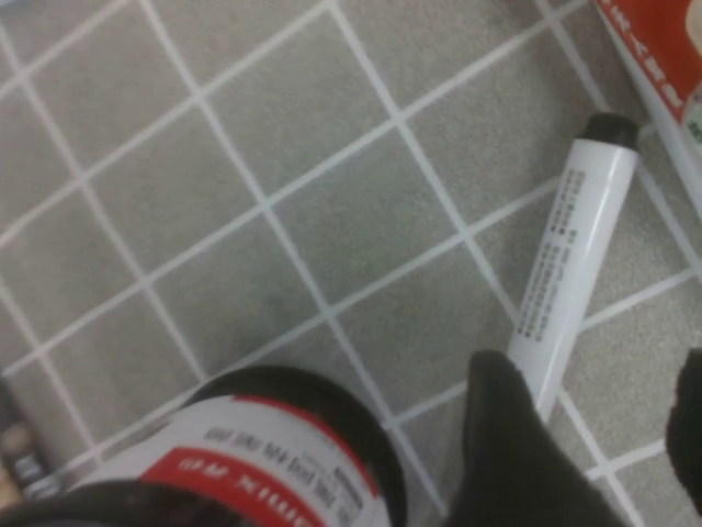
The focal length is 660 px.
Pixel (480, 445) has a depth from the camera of 8.2 centimeters.
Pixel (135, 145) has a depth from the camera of 21.4 centimeters.
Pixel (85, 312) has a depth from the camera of 22.6 centimeters.
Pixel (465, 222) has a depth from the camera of 19.2 centimeters.
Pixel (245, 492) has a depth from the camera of 14.0 centimeters.
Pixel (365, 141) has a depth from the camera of 19.6 centimeters.
